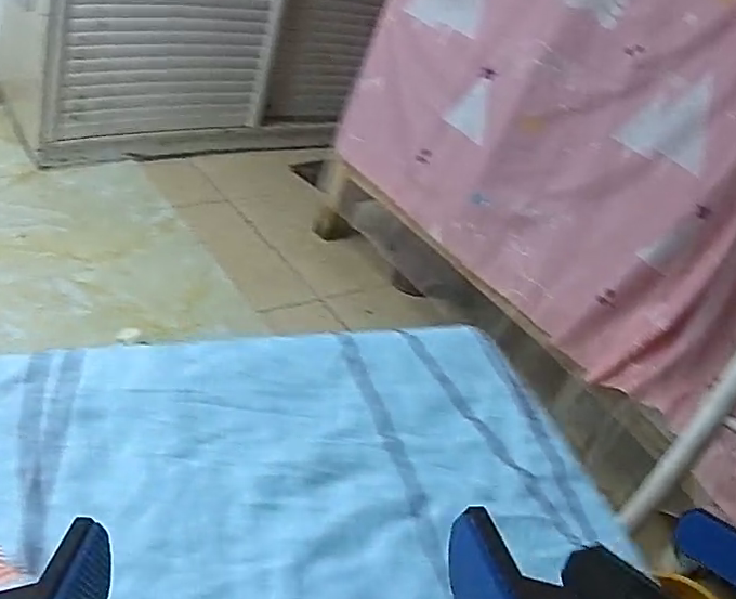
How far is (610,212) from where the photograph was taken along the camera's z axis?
131.1 centimetres

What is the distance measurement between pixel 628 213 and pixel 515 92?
371 millimetres

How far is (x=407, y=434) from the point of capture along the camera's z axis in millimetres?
320

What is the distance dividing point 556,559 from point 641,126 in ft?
3.912

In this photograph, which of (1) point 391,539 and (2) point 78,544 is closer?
(2) point 78,544

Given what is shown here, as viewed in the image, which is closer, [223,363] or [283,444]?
[283,444]

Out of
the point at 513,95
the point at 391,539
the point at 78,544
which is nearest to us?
the point at 78,544

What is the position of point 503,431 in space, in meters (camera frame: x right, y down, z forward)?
(0.073, 0.069, 0.345)

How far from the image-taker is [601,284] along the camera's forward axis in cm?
131.5

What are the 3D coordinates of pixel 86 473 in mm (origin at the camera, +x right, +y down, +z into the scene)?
(-113, 70, 244)

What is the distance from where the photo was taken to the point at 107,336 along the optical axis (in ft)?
4.476

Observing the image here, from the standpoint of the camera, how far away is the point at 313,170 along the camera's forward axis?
7.592 ft

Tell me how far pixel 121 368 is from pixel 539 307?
4.037ft

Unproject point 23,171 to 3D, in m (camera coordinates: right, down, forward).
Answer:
(-1.026, -0.409, 1.794)

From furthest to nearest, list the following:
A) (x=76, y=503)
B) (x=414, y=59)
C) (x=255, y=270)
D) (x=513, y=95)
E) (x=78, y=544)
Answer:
(x=255, y=270), (x=414, y=59), (x=513, y=95), (x=76, y=503), (x=78, y=544)

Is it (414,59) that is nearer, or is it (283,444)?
(283,444)

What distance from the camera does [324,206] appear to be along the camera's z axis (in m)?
1.914

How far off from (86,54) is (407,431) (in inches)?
70.42

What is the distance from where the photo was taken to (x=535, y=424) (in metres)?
0.360

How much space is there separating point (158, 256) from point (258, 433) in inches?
57.33

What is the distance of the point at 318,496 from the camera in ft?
0.901

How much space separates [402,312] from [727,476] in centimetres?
94.9

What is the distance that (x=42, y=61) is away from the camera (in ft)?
5.421
